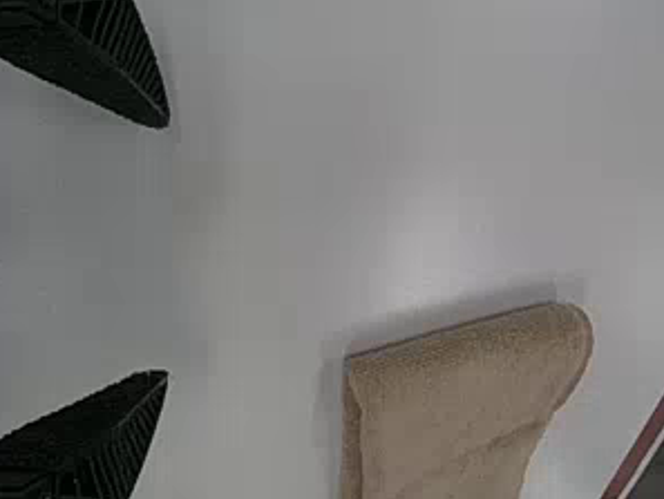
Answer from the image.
Operator: What's the range from the camera to the towel at <457, 419>? (Unit: cm)
Robot: 32.0cm
Operator: In this picture, how far from the camera is the spot at <658, 421>? (Unit: cm)
Robot: 270.1cm
Operator: Calculate the distance from the spot at <658, 421> to the towel at <457, 419>. (Unit: cm)
Robot: 313.1cm
Operator: is the spot at <184, 159> further away than 10cm from cam
Answer yes or no.
Robot: yes
